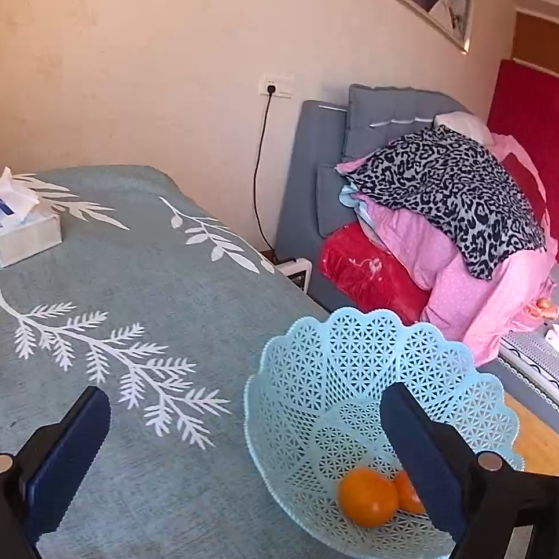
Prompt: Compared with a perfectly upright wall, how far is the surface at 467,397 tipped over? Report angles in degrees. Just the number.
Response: 32

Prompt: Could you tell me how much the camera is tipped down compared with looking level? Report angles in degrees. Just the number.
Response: 33

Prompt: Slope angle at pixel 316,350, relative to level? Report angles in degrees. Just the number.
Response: 49

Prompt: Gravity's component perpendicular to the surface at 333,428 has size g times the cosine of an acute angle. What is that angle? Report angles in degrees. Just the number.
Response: 9

